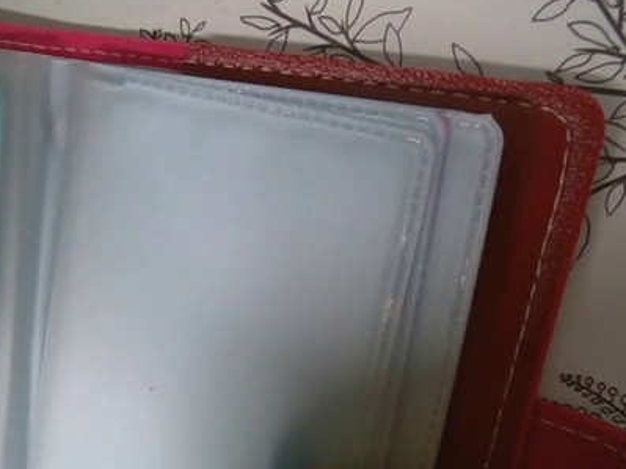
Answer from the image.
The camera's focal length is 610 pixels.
What depth would a depth sensor at the camera report for the spot at pixel (87, 127)?
1. 96 mm 2. 47 mm
1. 96 mm
Depth of the spot at pixel (41, 68) from the viewer?
1. 97 mm 2. 64 mm 3. 42 mm
1. 97 mm
Estimate the distance that separates the spot at pixel (575, 36) and the spot at pixel (303, 286).
1. 48 mm 2. 15 mm 3. 84 mm 4. 27 mm
1. 48 mm
